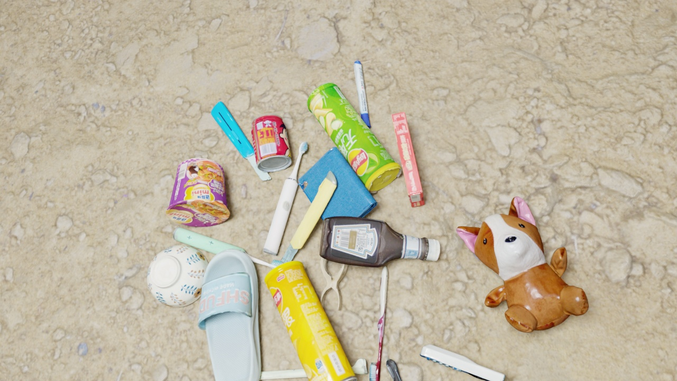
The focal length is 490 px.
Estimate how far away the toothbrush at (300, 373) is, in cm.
79.4
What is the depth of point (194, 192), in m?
0.844
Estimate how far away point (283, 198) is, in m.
0.881
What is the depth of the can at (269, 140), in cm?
91.3
